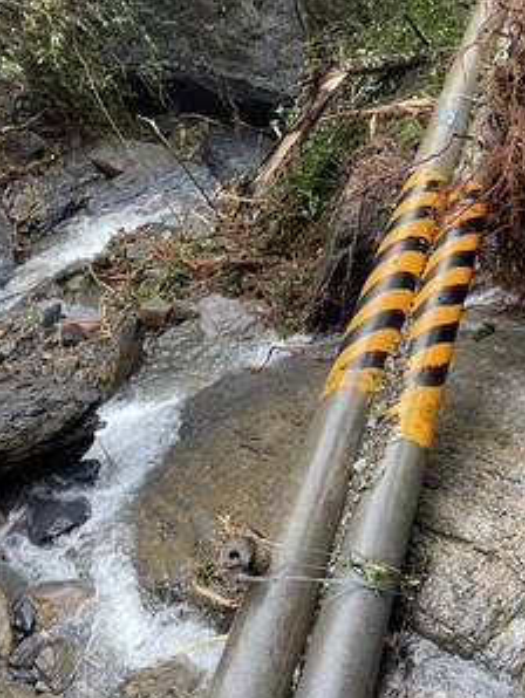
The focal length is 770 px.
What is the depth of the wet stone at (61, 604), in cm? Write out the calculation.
Opposite edges: (28, 594), (93, 594)
Actual size ≈ 26.4 cm
Apparent size = 93 - 28 = 65 px
Distance from the camera = focal length * actual size / apparent size = 770 * 26.4 / 65 = 312.7 cm
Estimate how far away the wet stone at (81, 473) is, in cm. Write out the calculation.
Opposite edges: (55, 473), (97, 477)
Actual size ≈ 21.2 cm
Apparent size = sqrt((97 - 55)^2 + (477 - 473)^2) = 42 px
Distance from the camera = focal length * actual size / apparent size = 770 * 21.2 / 42 = 388.7 cm
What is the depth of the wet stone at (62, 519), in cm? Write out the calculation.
Opposite edges: (27, 514), (90, 514)
Actual size ≈ 29.3 cm
Apparent size = 90 - 27 = 63 px
Distance from the camera = focal length * actual size / apparent size = 770 * 29.3 / 63 = 358.1 cm
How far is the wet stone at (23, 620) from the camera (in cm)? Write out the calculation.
Opposite edges: (22, 596), (24, 638)
Actual size ≈ 16.6 cm
Apparent size = sqrt((24 - 22)^2 + (638 - 596)^2) = 42 px
Distance from the camera = focal length * actual size / apparent size = 770 * 16.6 / 42 = 304.3 cm
